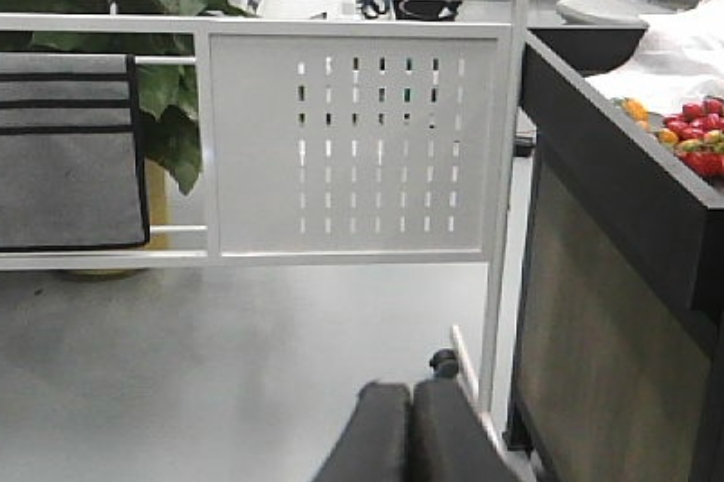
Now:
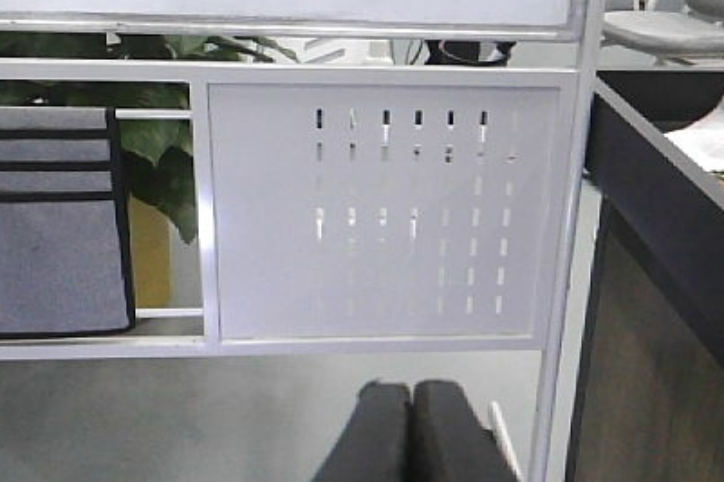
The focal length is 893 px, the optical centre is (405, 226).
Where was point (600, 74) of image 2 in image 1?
[532, 30]
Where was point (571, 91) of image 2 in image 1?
[506, 41]
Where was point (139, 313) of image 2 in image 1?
[153, 229]
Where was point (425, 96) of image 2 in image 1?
[387, 46]
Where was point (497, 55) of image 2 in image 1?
[446, 12]
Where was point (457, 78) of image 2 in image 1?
[413, 30]
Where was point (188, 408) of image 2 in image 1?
[187, 339]
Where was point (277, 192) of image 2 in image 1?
[266, 126]
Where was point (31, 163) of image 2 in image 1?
[65, 100]
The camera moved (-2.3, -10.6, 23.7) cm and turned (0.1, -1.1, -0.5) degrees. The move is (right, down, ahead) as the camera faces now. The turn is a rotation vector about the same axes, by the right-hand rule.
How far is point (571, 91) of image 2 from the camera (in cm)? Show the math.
In image 1: (506, 41)
Lens distortion: small
Corrected for the turn = (506, 41) rotated by (-0.1, 1.1, 0.5) degrees = (525, 43)
Disparity in y = 43 - 91 = -48 px
Pixels from centre = 43 - 226 = -183 px
Depth = (focal length * move down - pixels from centre * move ahead) / disparity = (893 * (-10.6) - (-183) * 23.7) / (-48) = (-9465.8 - (-4337.1)) / (-48) = -5128.7 / (-48) = 106.8 cm
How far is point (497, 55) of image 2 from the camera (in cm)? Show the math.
In image 1: (446, 12)
Lens distortion: small
Corrected for the turn = (446, 12) rotated by (-0.1, 1.1, 0.5) degrees = (465, 14)
Disparity in y = 14 - 55 = -41 px
Pixels from centre = 14 - 226 = -212 px
Depth = (focal length * move down - pixels from centre * move ahead) / disparity = (893 * (-10.6) - (-212) * 23.7) / (-41) = (-9465.8 - (-5024.4)) / (-41) = -4441.4 / (-41) = 108.3 cm
